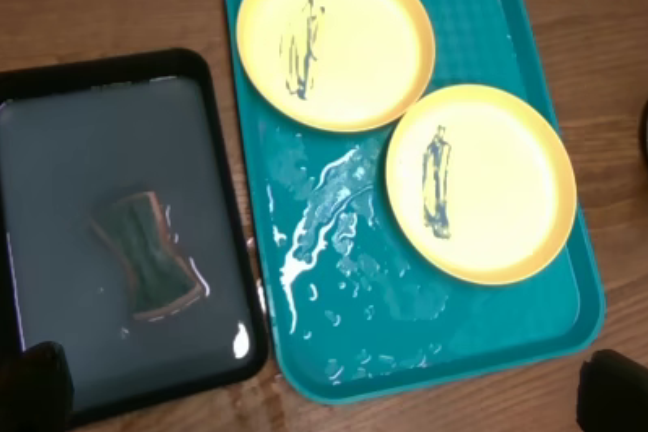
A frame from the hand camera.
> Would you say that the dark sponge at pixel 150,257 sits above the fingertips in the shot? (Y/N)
Y.
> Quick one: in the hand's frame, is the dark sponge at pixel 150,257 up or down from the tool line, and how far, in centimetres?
16.7 down
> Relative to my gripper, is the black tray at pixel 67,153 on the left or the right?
left
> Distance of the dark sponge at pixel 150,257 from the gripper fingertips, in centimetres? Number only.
36.0
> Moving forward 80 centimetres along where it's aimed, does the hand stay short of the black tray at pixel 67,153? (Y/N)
N.
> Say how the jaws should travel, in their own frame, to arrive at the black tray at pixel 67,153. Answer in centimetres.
21.5 left, 9.5 down and 32.9 forward
